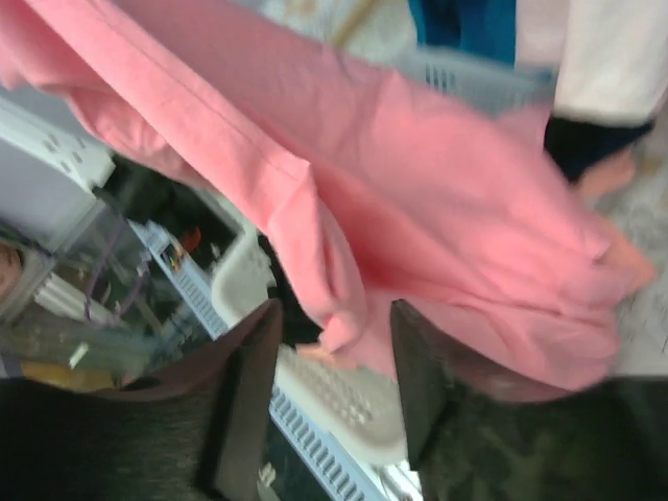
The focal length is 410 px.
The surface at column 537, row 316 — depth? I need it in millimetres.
256
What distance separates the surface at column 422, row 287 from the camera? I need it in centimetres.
28.4
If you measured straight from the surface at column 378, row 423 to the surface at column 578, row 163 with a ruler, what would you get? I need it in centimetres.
26.1
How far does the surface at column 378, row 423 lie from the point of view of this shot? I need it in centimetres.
34.2
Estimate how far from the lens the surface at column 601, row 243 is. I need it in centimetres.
24.6
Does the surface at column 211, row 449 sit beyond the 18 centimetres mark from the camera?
No.
